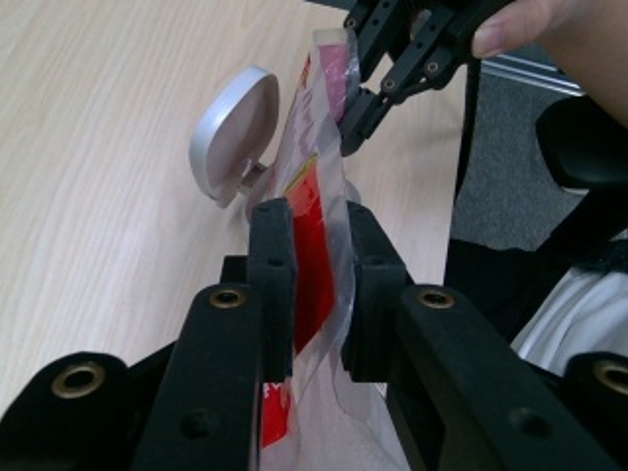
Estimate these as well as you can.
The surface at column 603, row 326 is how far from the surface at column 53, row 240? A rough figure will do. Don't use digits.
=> Fifty centimetres
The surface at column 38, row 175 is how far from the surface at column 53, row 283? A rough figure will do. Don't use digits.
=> Eleven centimetres
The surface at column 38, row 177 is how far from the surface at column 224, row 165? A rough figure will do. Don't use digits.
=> Twenty-four centimetres
